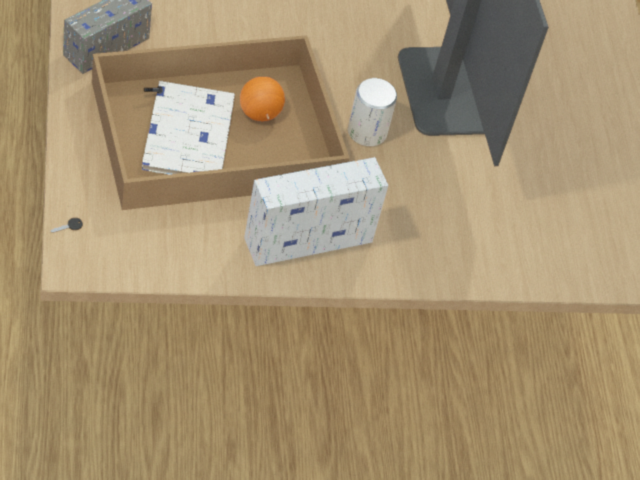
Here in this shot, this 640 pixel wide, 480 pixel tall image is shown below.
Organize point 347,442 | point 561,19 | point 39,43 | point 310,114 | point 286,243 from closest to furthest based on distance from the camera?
point 286,243
point 310,114
point 561,19
point 347,442
point 39,43

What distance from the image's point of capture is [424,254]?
111.74 inches

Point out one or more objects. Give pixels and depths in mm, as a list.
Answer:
- monitor [491,65]: 2822 mm
- can [372,112]: 2894 mm

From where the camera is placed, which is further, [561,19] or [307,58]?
[561,19]

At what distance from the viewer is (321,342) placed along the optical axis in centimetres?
364.0

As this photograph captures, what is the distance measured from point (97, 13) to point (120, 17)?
1.66 inches

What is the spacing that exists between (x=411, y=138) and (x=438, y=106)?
0.094 metres

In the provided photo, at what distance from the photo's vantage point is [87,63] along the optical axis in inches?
116.64

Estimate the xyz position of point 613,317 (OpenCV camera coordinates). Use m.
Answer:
(0.687, 0.181, 3.803)

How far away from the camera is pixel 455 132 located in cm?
301.2

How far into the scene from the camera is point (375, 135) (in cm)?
294.4

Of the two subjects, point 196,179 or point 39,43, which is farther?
point 39,43

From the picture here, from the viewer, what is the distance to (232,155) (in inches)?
114.47

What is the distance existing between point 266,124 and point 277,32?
0.240 m

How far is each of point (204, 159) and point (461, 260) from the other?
1.597 ft

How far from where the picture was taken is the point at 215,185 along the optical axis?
2.812 metres

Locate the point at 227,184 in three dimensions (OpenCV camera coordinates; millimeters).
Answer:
(-160, -96, 2818)

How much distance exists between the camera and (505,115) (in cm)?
276.1
